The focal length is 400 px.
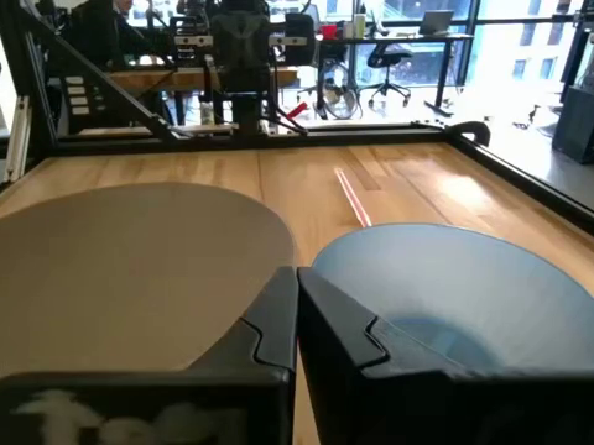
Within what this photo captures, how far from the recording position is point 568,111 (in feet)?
10.546

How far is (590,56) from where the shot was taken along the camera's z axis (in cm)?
353.2

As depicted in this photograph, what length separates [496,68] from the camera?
463.2 cm

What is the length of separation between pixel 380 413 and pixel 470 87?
532.0 cm

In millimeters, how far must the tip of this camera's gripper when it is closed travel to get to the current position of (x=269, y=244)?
320

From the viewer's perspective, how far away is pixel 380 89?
4.618m

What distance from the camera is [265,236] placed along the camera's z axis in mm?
442

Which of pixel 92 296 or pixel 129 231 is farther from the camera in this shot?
pixel 129 231

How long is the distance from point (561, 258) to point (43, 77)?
2.520 ft

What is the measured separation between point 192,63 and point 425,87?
184.17 inches

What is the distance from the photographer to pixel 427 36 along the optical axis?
4090 mm

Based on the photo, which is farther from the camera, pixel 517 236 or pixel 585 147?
pixel 585 147

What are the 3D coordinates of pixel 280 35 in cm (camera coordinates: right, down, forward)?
(-2.2, -24.2, 51.5)

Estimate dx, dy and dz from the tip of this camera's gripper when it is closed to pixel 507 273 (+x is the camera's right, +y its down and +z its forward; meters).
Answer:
(0.152, 0.020, 0.197)

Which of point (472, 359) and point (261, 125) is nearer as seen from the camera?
point (472, 359)

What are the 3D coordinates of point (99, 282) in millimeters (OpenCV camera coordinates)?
(-184, 56, 360)

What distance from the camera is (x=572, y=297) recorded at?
0.268 meters

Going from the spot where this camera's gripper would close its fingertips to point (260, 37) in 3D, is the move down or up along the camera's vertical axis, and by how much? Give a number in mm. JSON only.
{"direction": "up", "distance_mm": 248}

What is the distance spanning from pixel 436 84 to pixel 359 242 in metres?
4.914

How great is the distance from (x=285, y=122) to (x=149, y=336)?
526 mm

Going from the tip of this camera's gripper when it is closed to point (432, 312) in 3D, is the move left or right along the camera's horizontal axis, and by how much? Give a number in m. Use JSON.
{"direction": "right", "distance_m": 0.103}

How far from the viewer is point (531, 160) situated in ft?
10.281

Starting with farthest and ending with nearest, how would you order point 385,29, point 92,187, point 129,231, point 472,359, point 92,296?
1. point 385,29
2. point 92,187
3. point 129,231
4. point 92,296
5. point 472,359

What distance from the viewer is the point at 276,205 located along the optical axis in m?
0.516

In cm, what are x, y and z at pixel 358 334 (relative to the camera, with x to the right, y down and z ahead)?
(1.0, 1.9, 7.0)

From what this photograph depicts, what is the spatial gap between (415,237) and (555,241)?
21.3cm

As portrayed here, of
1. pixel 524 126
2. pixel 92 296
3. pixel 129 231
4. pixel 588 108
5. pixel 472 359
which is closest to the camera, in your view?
pixel 472 359
